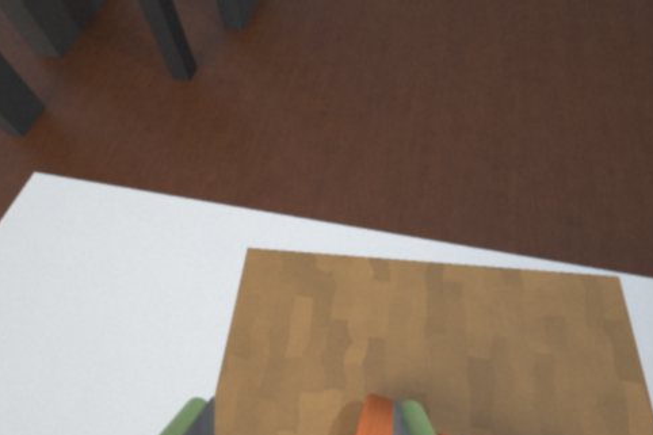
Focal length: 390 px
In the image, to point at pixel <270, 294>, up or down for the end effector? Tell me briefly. For pointing at pixel <270, 294>, the required shift in the wrist image is up.
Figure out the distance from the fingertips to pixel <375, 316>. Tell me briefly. Pixel <375, 316> sits 16 centimeters from the gripper's fingertips.
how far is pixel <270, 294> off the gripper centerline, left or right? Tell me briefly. Seen from the wrist camera, pixel <270, 294> is offset from the fingertips by 4 centimeters left.
